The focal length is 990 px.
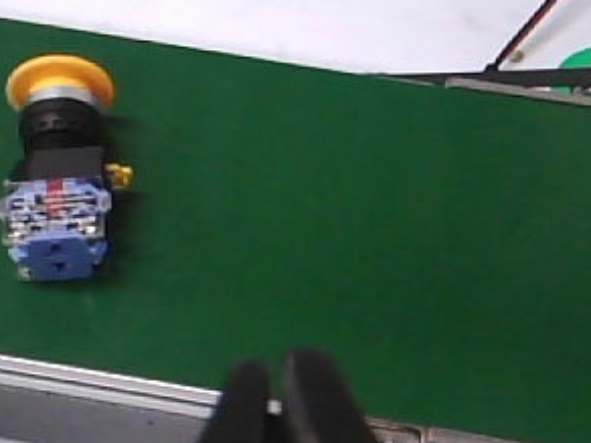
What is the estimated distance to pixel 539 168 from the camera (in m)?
0.38

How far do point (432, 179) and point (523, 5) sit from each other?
0.20 meters

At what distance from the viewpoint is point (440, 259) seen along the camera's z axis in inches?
14.06

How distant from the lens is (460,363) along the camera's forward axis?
0.34 meters

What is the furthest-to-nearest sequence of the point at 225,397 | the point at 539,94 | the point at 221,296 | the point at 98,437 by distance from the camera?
the point at 539,94, the point at 98,437, the point at 221,296, the point at 225,397

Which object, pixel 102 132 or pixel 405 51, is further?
pixel 405 51

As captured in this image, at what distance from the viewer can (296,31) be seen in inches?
20.02

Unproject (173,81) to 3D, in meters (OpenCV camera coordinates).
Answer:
(-0.049, -0.056, 0.393)

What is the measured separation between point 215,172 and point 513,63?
206 mm

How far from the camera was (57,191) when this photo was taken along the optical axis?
324 millimetres

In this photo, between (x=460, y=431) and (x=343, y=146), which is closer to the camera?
(x=460, y=431)

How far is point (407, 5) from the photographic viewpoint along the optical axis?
0.53 meters

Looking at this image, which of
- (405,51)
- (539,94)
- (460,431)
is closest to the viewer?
(460,431)

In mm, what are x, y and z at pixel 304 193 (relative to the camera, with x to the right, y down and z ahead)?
(3, -11, 369)

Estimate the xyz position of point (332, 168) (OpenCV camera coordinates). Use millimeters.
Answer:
(14, -20, 377)

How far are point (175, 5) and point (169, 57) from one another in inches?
4.82

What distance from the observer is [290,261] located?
13.85 inches

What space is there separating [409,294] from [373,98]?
0.295 feet

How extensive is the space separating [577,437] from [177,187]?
0.527ft

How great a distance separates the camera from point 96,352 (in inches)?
12.82

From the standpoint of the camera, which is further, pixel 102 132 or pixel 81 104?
pixel 102 132

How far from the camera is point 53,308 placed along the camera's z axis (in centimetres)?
33.3

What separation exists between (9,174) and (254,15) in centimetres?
19.6
